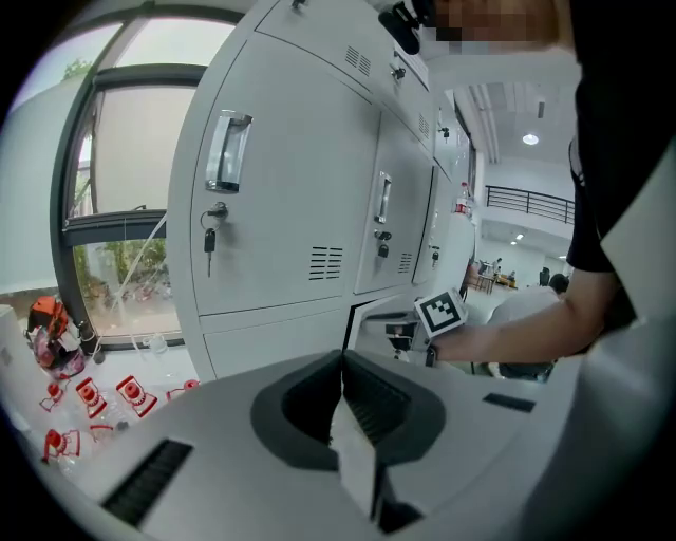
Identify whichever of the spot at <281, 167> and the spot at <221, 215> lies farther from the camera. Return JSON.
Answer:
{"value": "spot at <281, 167>"}
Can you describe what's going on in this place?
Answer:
A person in a dark top is reaching beside a bank of pale metal lockers, with a gripper's jaws in the foreground. Large windows are on the left, with clear containers with red tops on the floor nearby. On the right, the room opens into a bright space with a railed upper level and people in the distance.
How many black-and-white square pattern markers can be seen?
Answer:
One
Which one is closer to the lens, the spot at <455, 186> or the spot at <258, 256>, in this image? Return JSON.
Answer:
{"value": "spot at <258, 256>"}
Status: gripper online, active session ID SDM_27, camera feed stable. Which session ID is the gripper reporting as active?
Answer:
The active session ID is SDM_27.
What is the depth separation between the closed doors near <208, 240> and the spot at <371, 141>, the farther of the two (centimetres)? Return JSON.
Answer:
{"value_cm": 12.9}
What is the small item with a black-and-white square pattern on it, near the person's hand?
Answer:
A printed marker tag
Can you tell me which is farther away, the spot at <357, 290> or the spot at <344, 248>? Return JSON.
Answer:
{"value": "spot at <357, 290>"}
